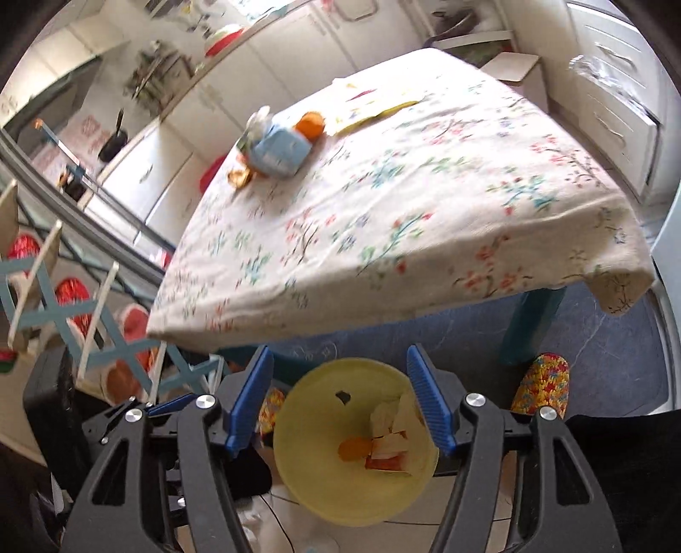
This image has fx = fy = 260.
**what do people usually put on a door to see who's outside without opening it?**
a peephole

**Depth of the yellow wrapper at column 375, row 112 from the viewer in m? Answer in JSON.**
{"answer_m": 0.246}

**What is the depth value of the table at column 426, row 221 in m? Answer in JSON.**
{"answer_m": 0.138}

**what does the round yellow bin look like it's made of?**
It looks like plastic.

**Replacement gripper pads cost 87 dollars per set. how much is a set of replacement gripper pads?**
A set costs 87 dollars.

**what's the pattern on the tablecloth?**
It has a print of small flowers and leafy sprigs on a pale background.

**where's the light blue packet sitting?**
on the covered table

